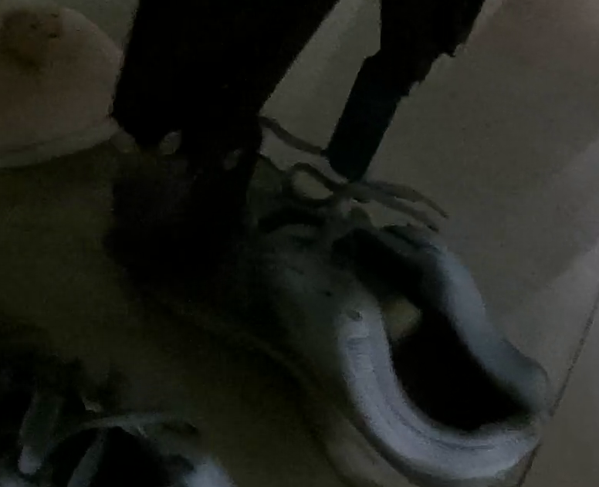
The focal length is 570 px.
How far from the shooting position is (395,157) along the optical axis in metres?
0.452

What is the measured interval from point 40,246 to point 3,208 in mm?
36

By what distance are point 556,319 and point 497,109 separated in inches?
10.29

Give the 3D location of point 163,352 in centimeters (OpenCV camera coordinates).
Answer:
(-6.9, 5.3, 28.1)

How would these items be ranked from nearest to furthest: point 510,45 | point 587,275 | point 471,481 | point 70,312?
1. point 471,481
2. point 70,312
3. point 587,275
4. point 510,45

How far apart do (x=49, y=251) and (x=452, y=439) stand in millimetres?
224

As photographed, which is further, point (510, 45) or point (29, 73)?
point (510, 45)

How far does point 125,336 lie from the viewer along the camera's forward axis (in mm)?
279

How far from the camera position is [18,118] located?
12.21 inches

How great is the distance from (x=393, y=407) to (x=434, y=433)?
0.021 m

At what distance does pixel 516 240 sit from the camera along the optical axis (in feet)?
1.462

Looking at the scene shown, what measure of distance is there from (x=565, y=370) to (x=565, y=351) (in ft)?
0.058

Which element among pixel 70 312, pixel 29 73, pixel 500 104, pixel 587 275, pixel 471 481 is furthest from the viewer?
pixel 500 104

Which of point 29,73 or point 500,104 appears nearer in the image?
point 29,73

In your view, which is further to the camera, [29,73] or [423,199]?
[423,199]

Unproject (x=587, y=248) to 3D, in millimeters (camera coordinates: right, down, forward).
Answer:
(261, -5, 483)

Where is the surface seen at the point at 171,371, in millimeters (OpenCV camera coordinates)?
(-63, 62, 276)

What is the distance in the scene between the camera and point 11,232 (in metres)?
0.290

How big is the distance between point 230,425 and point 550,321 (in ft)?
0.858

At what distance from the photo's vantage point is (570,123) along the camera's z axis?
0.634m

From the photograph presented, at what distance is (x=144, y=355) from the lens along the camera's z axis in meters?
0.276

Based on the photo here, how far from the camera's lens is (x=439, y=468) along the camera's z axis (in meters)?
0.232

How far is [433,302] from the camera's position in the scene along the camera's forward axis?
0.270 meters
